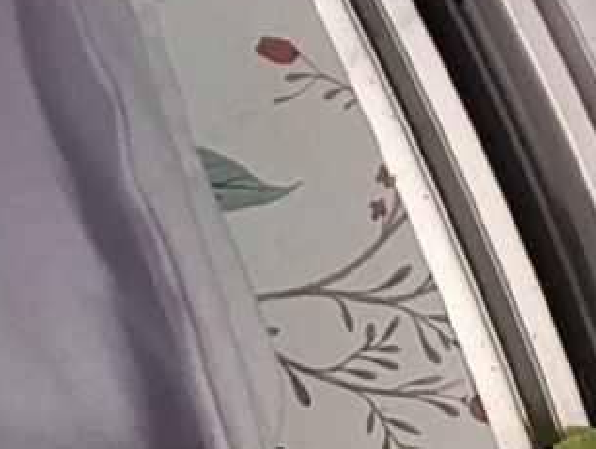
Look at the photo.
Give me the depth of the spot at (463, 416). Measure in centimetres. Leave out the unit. 13
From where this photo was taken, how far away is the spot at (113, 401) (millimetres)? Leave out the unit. 110
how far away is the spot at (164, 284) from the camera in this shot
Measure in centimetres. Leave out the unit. 11
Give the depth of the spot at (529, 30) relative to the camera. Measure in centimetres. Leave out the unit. 15
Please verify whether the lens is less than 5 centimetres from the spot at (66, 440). nope
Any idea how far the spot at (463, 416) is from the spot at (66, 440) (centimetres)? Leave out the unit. 8
